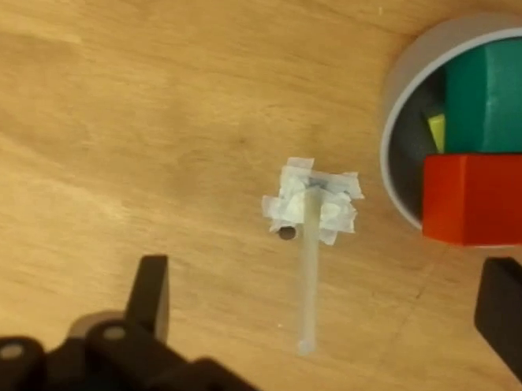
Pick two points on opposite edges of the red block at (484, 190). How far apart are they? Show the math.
Actual size ≈ 3.2 cm
Endpoints: (484, 154), (484, 247)
Size in pixels = 247 - 154 = 93 px
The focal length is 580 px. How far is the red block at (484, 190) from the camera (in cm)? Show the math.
Depth = focal length * actual size / size in pixels = 580 * 3.2 / 93 = 20.0 cm
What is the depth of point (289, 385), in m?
0.364
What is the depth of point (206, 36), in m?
0.262
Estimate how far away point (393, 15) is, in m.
0.247
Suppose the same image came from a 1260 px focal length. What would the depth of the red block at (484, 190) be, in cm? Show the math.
Depth = focal length * actual size / size in pixels = 1260 * 3.2 / 93 = 43.4 cm
